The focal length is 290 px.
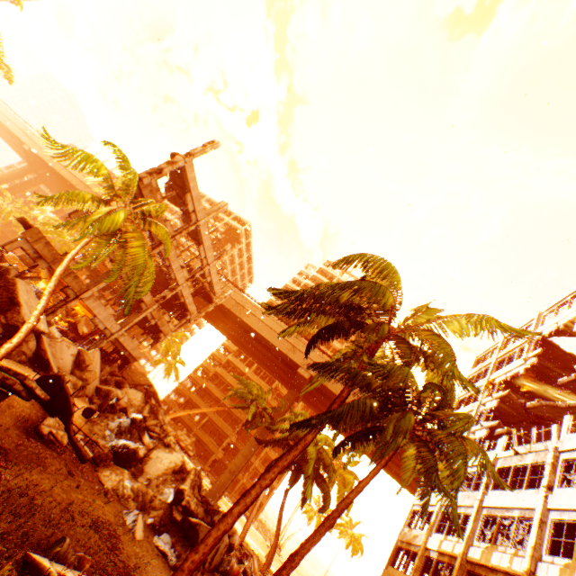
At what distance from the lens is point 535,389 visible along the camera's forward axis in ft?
81.2

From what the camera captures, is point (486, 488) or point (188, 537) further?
point (486, 488)

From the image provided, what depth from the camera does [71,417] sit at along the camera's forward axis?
10773 mm

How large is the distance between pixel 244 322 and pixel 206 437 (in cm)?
2119

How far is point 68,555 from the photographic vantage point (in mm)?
6180

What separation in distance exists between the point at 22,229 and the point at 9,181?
14.2 meters

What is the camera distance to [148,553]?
9.23 meters

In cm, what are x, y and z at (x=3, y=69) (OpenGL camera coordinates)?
(-1981, 1518, -2003)

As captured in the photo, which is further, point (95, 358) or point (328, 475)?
point (328, 475)

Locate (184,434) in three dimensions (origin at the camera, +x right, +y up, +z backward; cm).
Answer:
(-1567, -2223, -4378)

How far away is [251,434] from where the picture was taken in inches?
2003

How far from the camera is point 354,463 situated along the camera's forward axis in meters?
35.6

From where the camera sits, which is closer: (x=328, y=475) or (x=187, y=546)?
(x=187, y=546)

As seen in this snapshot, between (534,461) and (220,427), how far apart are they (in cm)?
4143

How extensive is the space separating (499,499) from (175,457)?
18.2 metres

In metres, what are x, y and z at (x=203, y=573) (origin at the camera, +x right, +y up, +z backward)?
(-3.00, -10.19, -10.27)

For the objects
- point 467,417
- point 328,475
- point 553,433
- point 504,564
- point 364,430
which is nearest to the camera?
point 467,417

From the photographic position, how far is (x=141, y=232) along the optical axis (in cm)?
1160

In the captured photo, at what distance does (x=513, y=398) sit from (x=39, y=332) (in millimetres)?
31952

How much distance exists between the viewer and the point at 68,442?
1012cm

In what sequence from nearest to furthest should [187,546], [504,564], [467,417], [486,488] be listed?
[467,417], [187,546], [504,564], [486,488]

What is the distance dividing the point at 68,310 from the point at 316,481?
30.0m

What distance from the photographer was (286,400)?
3650 cm
